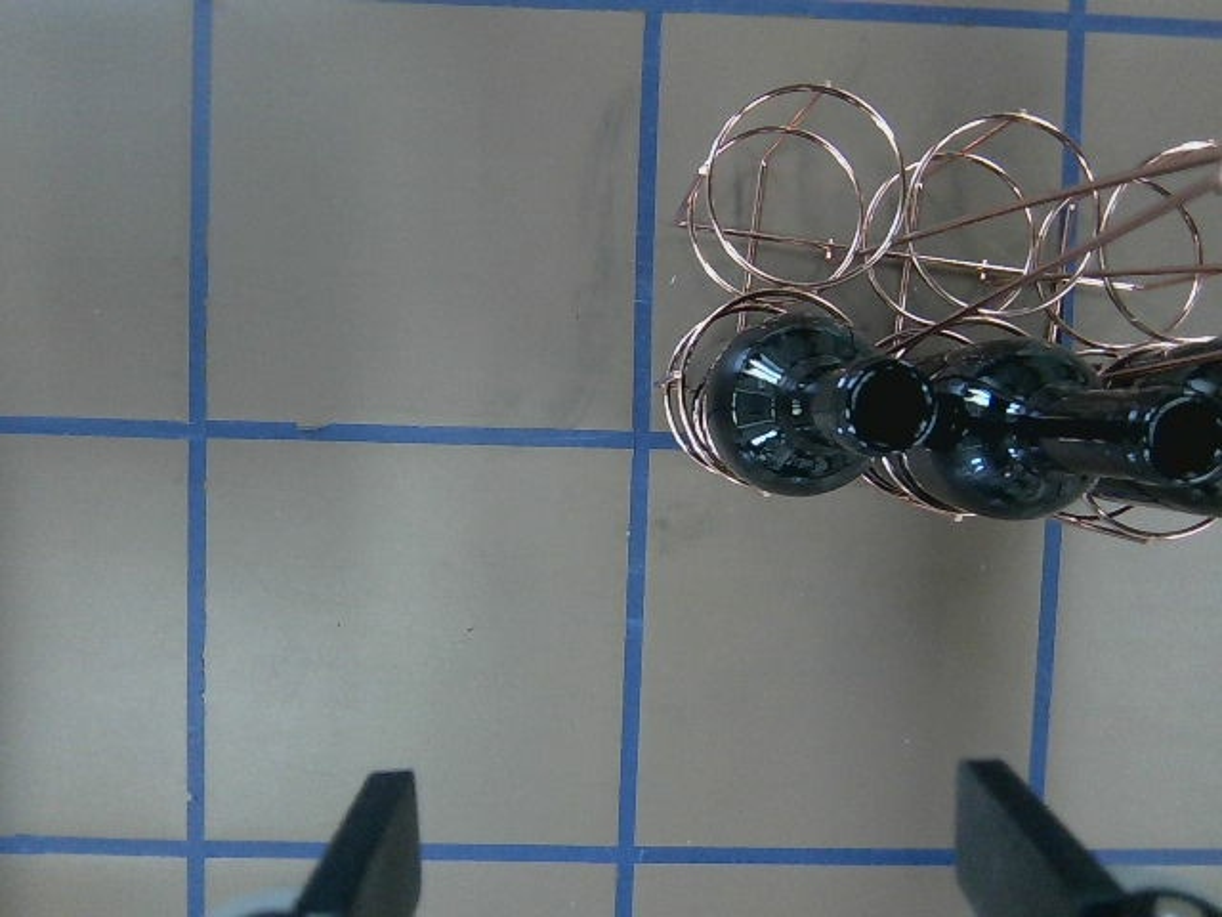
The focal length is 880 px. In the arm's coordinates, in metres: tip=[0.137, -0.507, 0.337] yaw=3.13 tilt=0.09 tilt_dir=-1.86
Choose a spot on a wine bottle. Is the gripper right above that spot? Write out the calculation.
Wine bottle: pixel (778, 371)
Going straight down, the gripper lands at: (625, 558)
Gap right in the image ≈ 0.053 m
Gap up in the image ≈ 0.090 m
Image right, in the arm's axes = (cos(yaw), sin(yaw)) = (cos(3.13), sin(3.13)) = (-1.000, 0.012)
Image up, in the arm's axes = (-sin(yaw), cos(yaw)) = (-0.012, -1.000)
Move = gap right · image right + gap up · image up = 0.053 · (-1.000, 0.012) + 0.090 · (-0.012, -1.000) = (-0.054, -0.089) m
Goal = tip + move = (0.137, -0.507) + (-0.054, -0.089) = (0.083, -0.596) m
Length of the move = √((-0.054)² + (-0.089)²) = 0.104 m
Lined up (within 0.02 m)? 0.104 ≥ 0.02, so no
